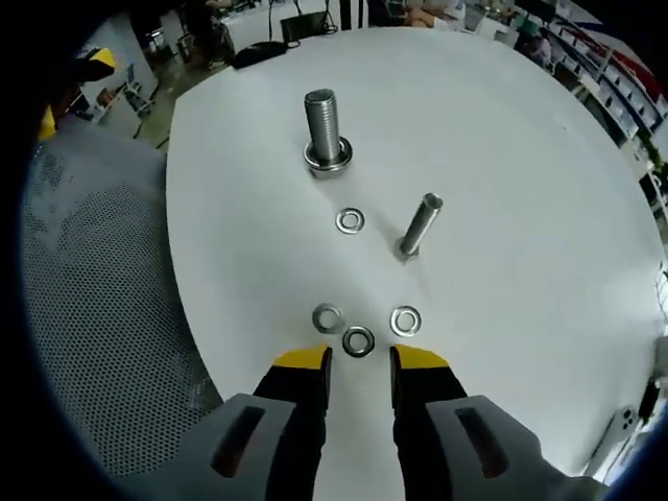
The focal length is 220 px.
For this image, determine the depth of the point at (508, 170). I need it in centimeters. ~17.3 cm
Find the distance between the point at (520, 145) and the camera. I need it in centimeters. ~18.9 cm
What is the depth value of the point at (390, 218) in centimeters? ~15.4 cm
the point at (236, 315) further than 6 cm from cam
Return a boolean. True
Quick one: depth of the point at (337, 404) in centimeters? ~11.3 cm
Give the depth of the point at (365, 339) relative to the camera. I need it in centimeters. ~12.7 cm
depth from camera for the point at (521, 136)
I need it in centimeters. ~19.7 cm
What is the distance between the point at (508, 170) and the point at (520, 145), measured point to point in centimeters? ~6.9 cm
